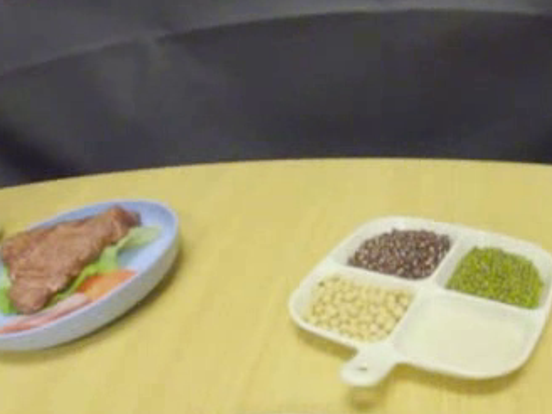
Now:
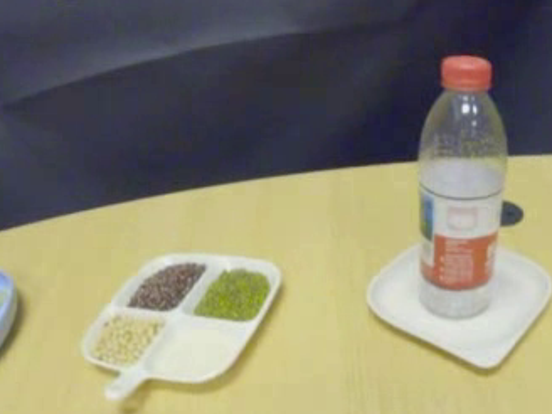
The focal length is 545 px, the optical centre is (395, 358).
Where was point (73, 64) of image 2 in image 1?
[266, 1]
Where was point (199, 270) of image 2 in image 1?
[442, 240]
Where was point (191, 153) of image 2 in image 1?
[386, 125]
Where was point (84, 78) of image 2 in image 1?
[278, 18]
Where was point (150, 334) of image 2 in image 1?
[393, 305]
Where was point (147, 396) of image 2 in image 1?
[391, 387]
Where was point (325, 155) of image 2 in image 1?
[534, 154]
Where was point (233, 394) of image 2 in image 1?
[517, 401]
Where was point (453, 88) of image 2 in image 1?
out of view
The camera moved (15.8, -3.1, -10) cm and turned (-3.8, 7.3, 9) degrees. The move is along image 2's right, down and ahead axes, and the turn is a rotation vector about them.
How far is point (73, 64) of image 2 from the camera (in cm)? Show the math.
Match in image 1: (266, 1)
Lens distortion: too large to triangulate
Depth by eye ≈ 57.1 cm
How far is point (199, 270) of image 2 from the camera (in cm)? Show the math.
Match in image 1: (442, 240)
Lens distortion: too large to triangulate
Depth by eye ≈ 50.6 cm
